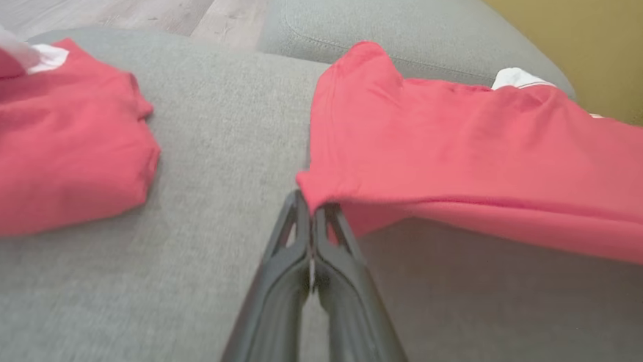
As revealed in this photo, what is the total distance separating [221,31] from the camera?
49.53 inches

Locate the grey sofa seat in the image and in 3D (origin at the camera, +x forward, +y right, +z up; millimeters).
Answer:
[59, 330], at (134, -101, -58)

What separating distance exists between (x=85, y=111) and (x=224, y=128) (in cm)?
9.3

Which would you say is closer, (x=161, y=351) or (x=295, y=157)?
(x=161, y=351)

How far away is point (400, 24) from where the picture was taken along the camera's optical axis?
0.581 m

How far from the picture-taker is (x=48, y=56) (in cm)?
23.2

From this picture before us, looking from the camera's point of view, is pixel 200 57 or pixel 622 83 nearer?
pixel 200 57

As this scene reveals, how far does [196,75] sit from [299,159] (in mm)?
131

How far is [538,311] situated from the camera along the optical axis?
187mm

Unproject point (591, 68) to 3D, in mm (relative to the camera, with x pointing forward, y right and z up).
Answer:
(659, 500, 208)

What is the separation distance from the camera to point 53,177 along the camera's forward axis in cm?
13.8

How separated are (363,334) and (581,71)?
0.823 meters

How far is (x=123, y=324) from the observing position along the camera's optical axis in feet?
0.463

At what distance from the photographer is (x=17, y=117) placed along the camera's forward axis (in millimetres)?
140

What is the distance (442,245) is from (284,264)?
15.0cm

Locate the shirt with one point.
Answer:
[500,161]

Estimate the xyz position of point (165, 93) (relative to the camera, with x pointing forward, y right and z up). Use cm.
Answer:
(26.1, -11.6, 6.5)

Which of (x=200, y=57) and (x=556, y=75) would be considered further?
(x=556, y=75)

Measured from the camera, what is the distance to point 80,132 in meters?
0.150
